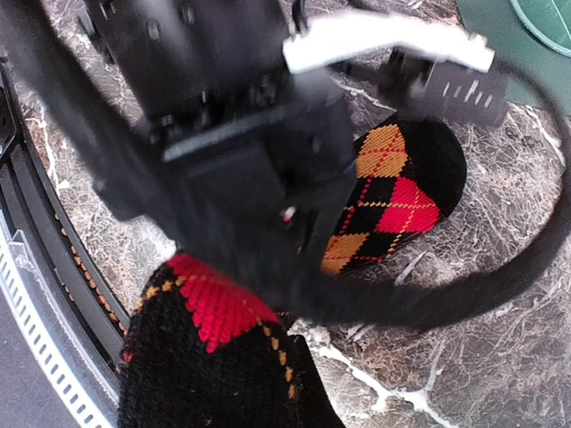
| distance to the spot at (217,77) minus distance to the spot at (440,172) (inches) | -3.7 |
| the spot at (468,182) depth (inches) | 7.1 |
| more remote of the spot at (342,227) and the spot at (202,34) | spot at (342,227) |
